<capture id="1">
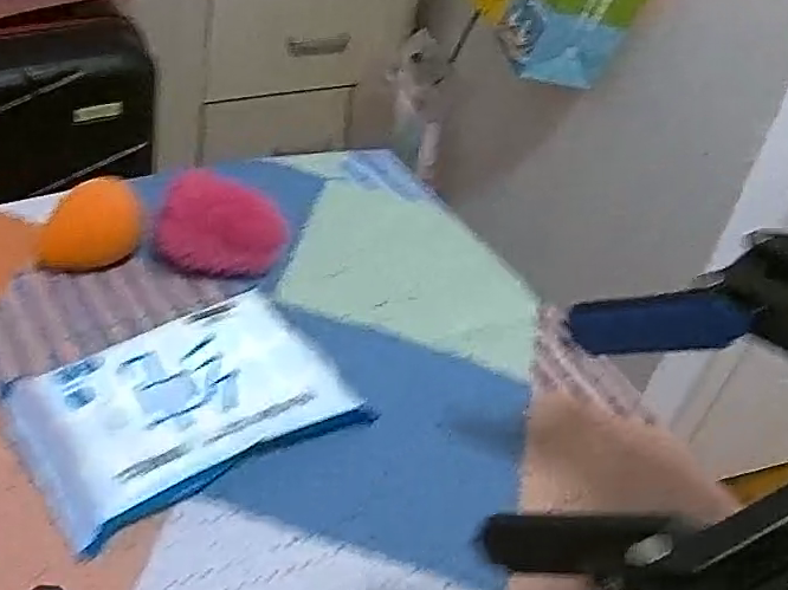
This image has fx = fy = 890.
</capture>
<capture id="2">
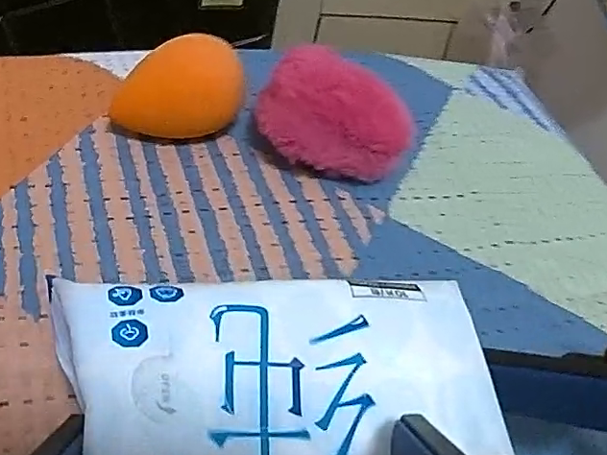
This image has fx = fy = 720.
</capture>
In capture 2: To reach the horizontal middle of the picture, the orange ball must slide right.
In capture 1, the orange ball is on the left.
